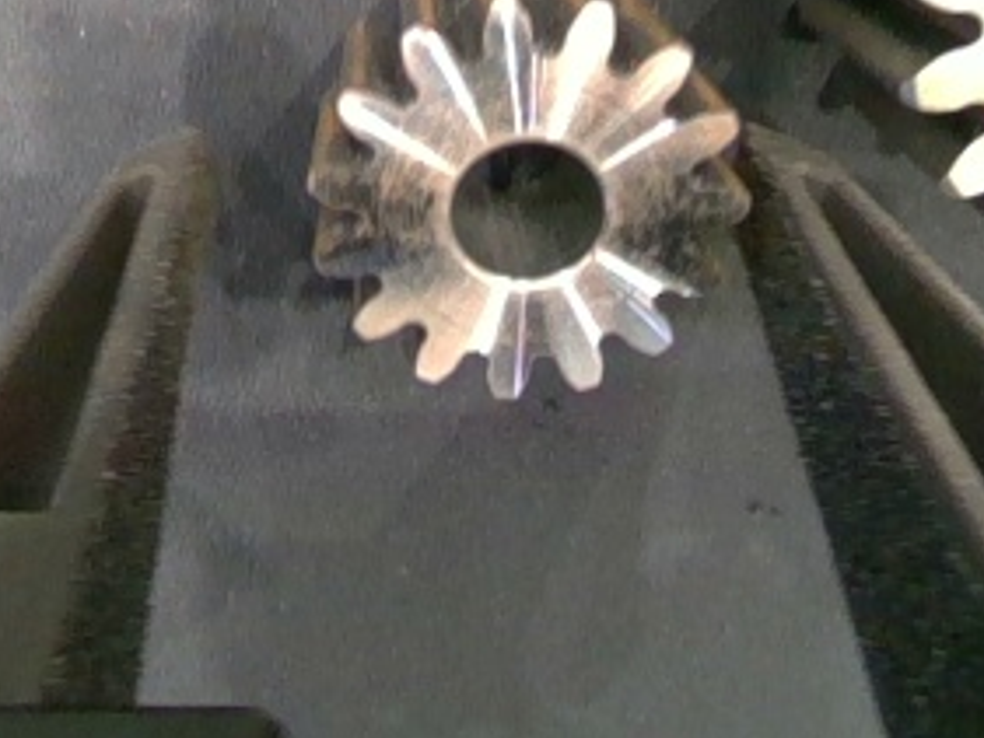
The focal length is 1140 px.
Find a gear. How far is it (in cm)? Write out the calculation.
Pixel: (530, 201)
Edge pixels: (335, 95), (715, 265)
Size in the image = √((715 - 335)² + (265 - 95)²) = 416 px
Real size ≈ 3.9 cm
Depth = focal length · real size / size in the image = 1140 · 3.9 / 416 = 10.7 cm
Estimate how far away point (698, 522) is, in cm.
15.3
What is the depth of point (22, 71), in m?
0.130
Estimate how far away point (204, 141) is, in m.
0.129
